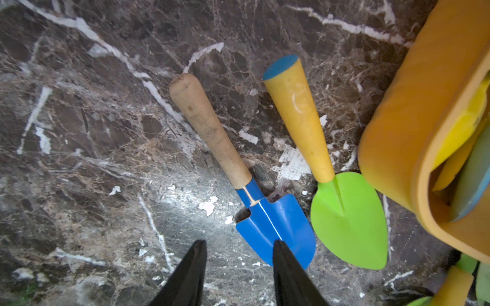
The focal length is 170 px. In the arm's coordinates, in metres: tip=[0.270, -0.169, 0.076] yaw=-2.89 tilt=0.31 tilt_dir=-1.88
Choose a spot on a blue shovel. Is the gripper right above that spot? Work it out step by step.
Blue shovel: pixel (276, 221)
Spot straight below the gripper: (228, 195)
Offset right in the picture ≈ 0.042 m
Offset up in the picture ≈ -0.022 m
Picture right, in the arm's axes = (cos(yaw), sin(yaw)) = (cos(-2.89), sin(-2.89)) = (-0.969, -0.249)
Picture up, in the arm's axes = (-sin(yaw), cos(yaw)) = (0.249, -0.969)
Move = offset right × picture right + offset up × picture up = 0.042 × (-0.969, -0.249) + (-0.022) × (0.249, -0.969) = (-0.046, 0.011) m
Target = tip + move = (0.270, -0.169) + (-0.046, 0.011) = (0.224, -0.158) m
Distance to move = √((-0.046)² + 0.011²) = 0.047 m
Lined up (within 0.02 m)? 0.047 ≥ 0.02, so no
